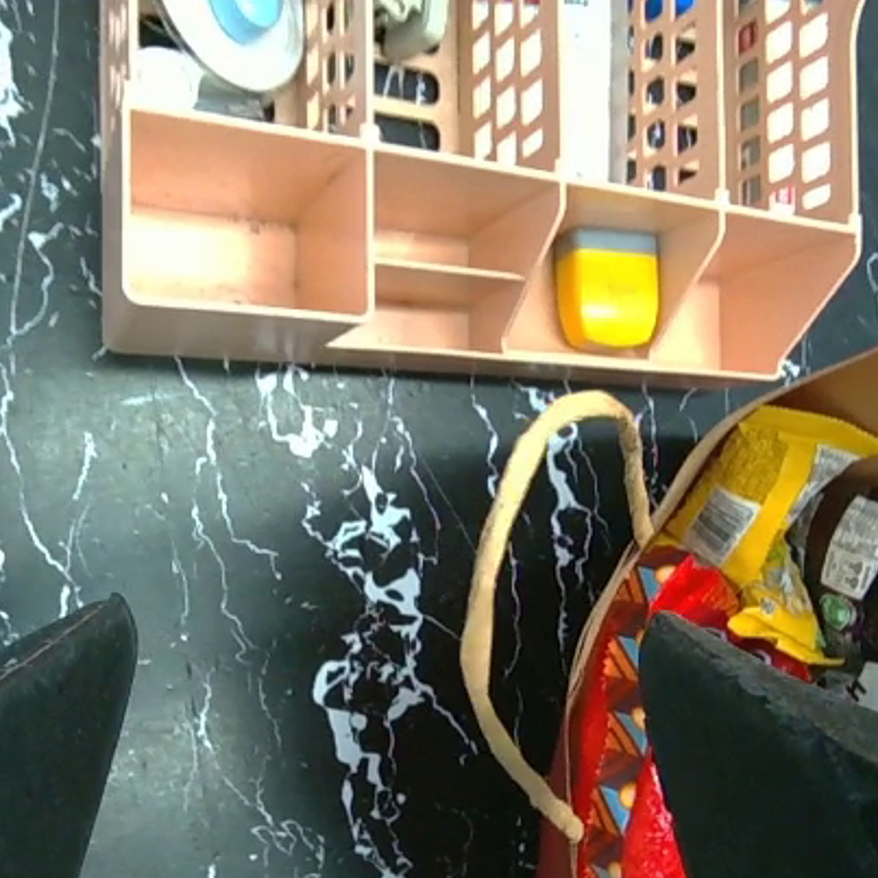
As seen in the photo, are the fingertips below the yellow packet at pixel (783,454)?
yes

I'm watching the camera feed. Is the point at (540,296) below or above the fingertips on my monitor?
above

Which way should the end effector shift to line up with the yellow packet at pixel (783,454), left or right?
right

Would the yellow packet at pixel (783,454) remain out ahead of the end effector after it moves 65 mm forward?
yes

